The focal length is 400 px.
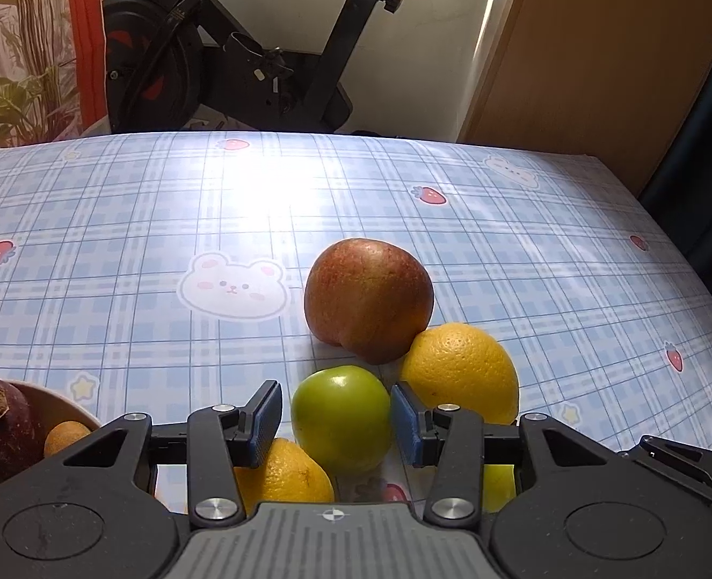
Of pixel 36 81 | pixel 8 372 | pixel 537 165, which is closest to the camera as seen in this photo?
pixel 8 372

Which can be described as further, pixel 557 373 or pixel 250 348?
pixel 557 373

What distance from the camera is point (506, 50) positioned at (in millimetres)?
461

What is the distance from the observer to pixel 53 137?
70.6cm

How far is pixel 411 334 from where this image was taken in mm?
188

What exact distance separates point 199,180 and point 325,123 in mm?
759

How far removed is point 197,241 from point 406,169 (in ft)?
0.664

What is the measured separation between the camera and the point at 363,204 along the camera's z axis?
31.0 centimetres

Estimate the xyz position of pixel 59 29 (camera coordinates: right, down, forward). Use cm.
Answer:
(-65.4, -59.1, 56.8)

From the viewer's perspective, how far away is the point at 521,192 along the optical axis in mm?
379

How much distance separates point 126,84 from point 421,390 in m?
1.179

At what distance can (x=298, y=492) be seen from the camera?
0.112 meters

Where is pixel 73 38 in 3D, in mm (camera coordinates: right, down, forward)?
(-647, -592, 622)

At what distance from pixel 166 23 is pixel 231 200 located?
84.5 cm

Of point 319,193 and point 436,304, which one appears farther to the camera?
point 319,193

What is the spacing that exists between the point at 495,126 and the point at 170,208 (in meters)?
0.487

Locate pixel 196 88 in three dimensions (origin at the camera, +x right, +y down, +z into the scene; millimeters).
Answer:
(-428, -549, 934)

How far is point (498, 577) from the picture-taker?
0.044 meters

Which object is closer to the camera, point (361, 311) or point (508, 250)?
point (361, 311)

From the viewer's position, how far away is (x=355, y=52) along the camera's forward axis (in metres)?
1.067

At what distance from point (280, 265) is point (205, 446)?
0.595 ft

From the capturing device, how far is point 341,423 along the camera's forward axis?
13.7cm

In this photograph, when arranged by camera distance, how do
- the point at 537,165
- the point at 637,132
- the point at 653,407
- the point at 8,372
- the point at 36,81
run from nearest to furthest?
the point at 8,372 → the point at 653,407 → the point at 537,165 → the point at 637,132 → the point at 36,81
